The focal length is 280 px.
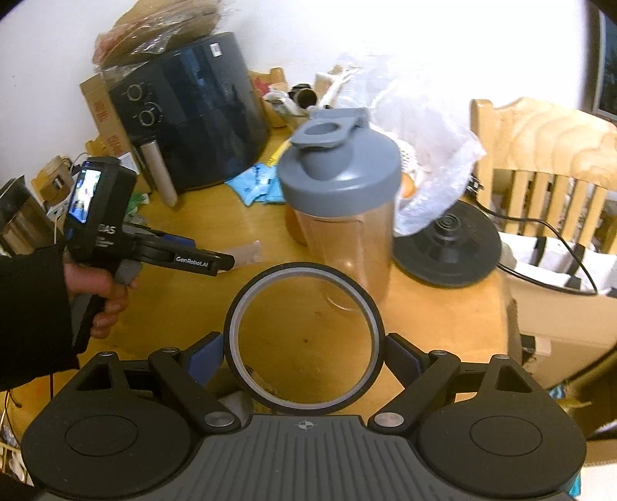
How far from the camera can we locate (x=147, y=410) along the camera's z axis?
53 mm

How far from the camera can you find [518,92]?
1.693 feet

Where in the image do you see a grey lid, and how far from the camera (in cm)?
(339, 204), 17.9 cm

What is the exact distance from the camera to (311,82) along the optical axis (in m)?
0.65

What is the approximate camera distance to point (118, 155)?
0.51m

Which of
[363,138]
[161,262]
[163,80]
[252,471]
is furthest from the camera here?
[163,80]

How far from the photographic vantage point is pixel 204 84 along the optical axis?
404 millimetres

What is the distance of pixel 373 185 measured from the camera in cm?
17.1

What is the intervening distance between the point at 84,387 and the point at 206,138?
0.51 meters

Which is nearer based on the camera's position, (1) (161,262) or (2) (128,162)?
(1) (161,262)

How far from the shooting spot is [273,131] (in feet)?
2.20

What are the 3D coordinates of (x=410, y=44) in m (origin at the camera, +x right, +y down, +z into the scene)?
(0.257, -0.545, 0.512)

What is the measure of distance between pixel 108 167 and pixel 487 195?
19.38 inches

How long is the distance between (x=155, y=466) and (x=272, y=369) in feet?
0.87

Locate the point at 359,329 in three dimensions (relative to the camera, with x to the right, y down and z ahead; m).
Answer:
(0.058, 0.066, 0.299)

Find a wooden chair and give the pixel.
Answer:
(540,162)

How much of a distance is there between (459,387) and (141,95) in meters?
0.55

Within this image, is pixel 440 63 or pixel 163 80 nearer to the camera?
pixel 163 80

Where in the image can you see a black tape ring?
(305, 335)

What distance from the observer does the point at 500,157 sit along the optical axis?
1.130 feet
